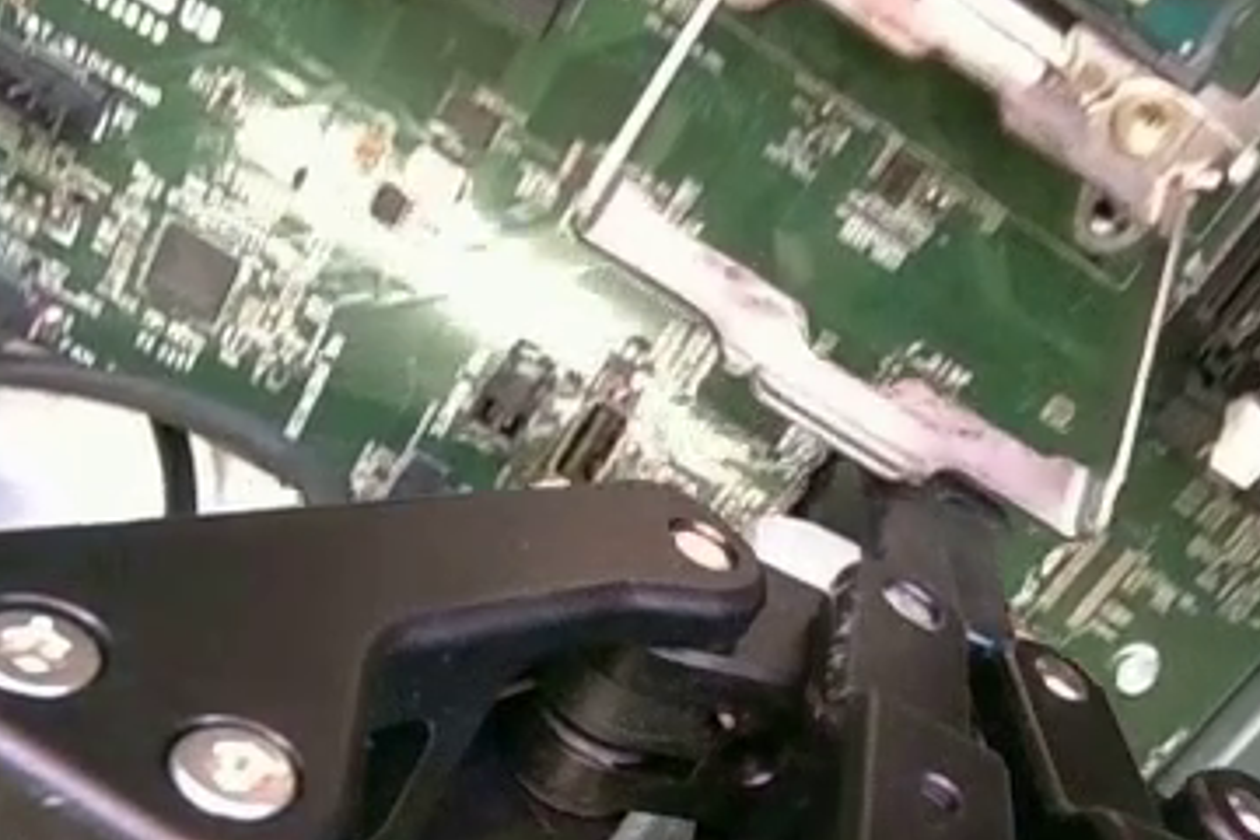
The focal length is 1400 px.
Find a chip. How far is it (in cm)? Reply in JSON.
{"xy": [190, 271], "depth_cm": 18.9}
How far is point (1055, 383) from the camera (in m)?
0.19
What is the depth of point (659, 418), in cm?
19.8
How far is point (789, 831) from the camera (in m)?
0.10
